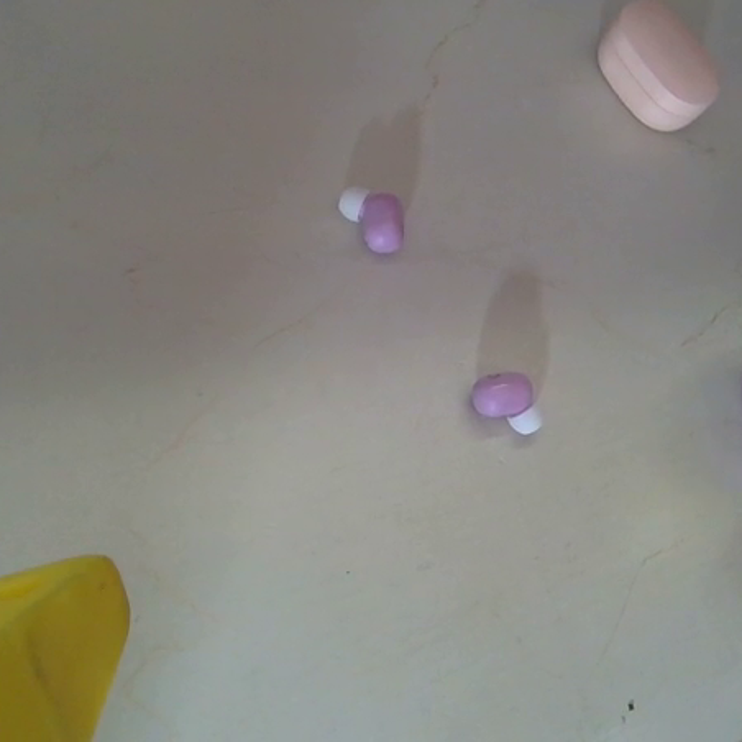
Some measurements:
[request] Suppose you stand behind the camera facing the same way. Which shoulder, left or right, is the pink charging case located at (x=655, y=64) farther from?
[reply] left
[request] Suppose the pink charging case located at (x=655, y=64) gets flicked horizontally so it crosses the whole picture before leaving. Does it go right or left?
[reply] left
